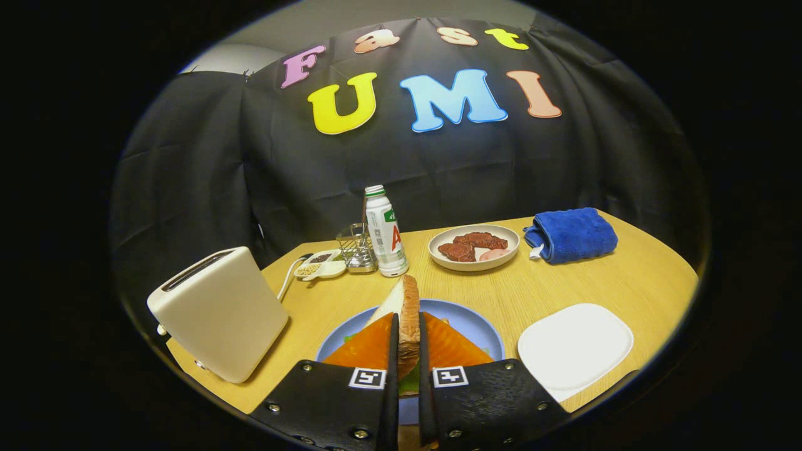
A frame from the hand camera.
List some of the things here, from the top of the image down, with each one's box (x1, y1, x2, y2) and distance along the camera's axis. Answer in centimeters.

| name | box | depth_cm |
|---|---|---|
| blue letter m | [400, 69, 508, 133] | 54.9 |
| yellow letter u | [308, 72, 377, 135] | 68.3 |
| white bottle | [365, 185, 409, 277] | 39.4 |
| blue towel | [523, 207, 618, 264] | 31.1 |
| white bowl | [428, 224, 520, 272] | 53.1 |
| cooked meat | [453, 232, 508, 249] | 45.3 |
| cooked meat | [438, 242, 476, 262] | 42.7 |
| white small tray | [294, 249, 346, 279] | 46.9 |
| blue plate | [316, 299, 505, 425] | 23.0 |

